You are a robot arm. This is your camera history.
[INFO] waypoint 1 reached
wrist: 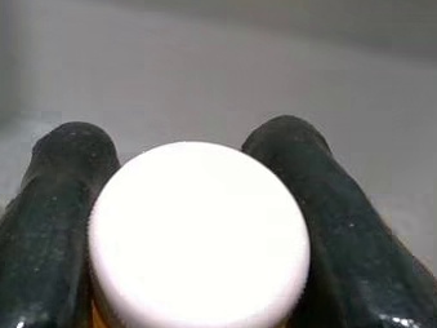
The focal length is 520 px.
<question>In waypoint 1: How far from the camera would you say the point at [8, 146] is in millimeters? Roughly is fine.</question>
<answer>Approx. 299 millimeters</answer>
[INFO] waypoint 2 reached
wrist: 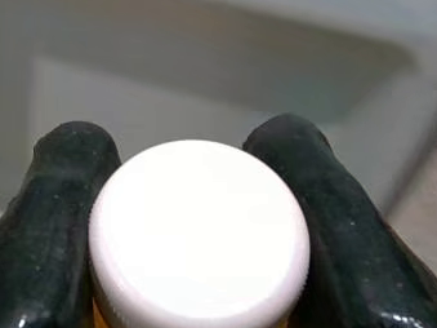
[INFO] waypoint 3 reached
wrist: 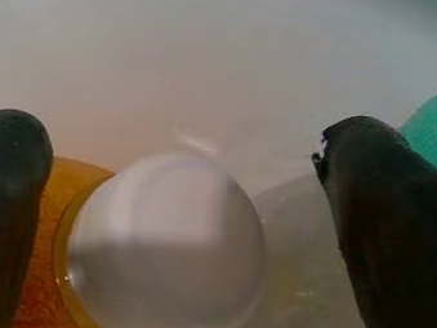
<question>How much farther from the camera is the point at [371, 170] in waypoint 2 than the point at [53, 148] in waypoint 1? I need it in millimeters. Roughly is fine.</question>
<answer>246 millimeters</answer>
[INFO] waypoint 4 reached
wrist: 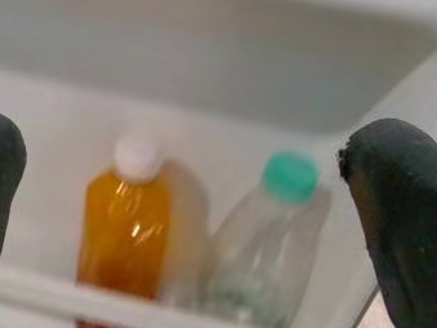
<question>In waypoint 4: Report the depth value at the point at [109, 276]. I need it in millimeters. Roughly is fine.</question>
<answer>Approx. 340 millimeters</answer>
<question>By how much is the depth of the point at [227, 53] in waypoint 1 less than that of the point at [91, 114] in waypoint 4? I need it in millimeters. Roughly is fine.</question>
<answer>67 millimeters</answer>
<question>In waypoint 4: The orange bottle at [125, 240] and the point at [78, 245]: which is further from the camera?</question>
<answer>The point at [78, 245]</answer>
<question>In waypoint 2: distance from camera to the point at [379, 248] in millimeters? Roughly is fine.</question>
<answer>Approx. 66 millimeters</answer>
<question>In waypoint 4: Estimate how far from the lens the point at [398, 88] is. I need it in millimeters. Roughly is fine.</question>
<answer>Approx. 264 millimeters</answer>
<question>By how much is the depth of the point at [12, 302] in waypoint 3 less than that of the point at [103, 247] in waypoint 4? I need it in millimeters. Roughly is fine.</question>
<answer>254 millimeters</answer>
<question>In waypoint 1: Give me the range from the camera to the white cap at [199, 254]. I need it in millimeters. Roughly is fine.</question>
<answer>Approx. 65 millimeters</answer>
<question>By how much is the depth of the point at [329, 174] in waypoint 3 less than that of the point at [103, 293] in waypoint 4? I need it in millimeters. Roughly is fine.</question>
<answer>239 millimeters</answer>
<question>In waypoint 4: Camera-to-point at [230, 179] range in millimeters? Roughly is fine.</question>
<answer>Approx. 327 millimeters</answer>
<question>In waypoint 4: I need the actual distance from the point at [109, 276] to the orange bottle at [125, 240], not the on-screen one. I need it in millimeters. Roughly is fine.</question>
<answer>Approx. 32 millimeters</answer>
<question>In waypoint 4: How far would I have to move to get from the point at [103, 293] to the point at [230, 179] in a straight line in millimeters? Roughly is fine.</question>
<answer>Approx. 111 millimeters</answer>
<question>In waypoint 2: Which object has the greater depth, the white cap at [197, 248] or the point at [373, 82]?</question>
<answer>The point at [373, 82]</answer>
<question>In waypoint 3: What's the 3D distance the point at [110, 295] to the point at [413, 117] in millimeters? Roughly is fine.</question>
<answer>Approx. 69 millimeters</answer>
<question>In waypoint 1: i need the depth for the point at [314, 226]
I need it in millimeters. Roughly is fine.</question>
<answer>Approx. 70 millimeters</answer>
